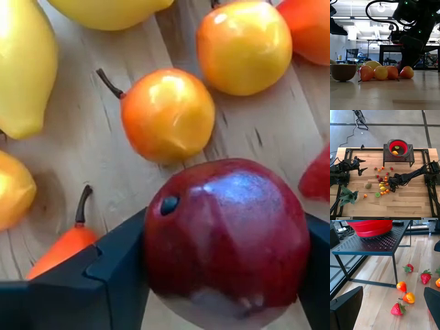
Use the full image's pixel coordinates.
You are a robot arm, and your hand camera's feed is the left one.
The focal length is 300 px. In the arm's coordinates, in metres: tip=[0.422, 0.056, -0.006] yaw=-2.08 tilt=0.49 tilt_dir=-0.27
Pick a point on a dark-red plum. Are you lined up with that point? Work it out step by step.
Dark-red plum: pixel (226, 240)
Going straight down, the gripper lands at: (224, 215)
Error right in the image ≈ 0.002 m
Error up in the image ≈ -0.003 m
Image right, in the arm's axes = (cos(yaw), sin(yaw)) = (cos(-2.08), sin(-2.08)) = (-0.487, -0.873)
Image up, in the arm's axes = (-sin(yaw), cos(yaw)) = (0.873, -0.487)
Move = error right × image right + error up × image up = 0.002 × (-0.487, -0.873) + (-0.003) × (0.873, -0.487) = (-0.004, 0.000) m
Target = tip + move = (0.422, 0.056) + (-0.004, 0.000) = (0.418, 0.056) m
Length of the move = √((-0.004)² + 0.000²) = 0.004 m
Lined up (within 0.02 m)? 0.004 < 0.02, so yes
